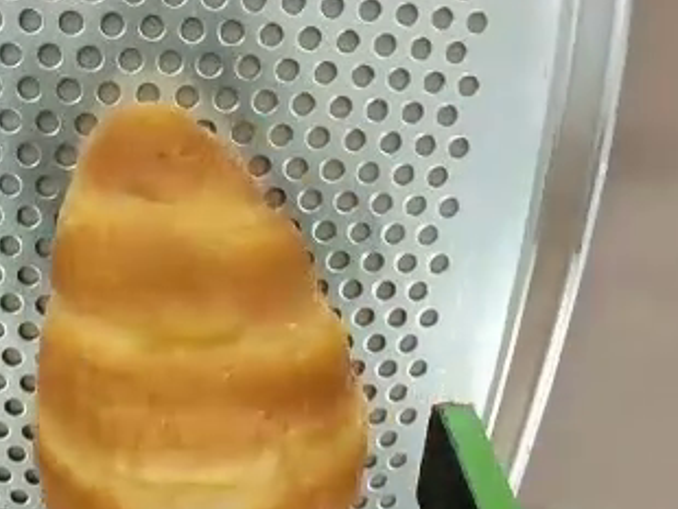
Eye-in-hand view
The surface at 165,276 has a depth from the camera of 132 mm.
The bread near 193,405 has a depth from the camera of 134 mm.
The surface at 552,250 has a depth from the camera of 186 mm.
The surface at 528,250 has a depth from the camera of 188 mm.
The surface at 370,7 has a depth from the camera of 161 mm.
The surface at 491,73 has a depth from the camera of 171 mm.
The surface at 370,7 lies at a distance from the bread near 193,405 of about 88 mm.
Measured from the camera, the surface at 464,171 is 178 mm away.
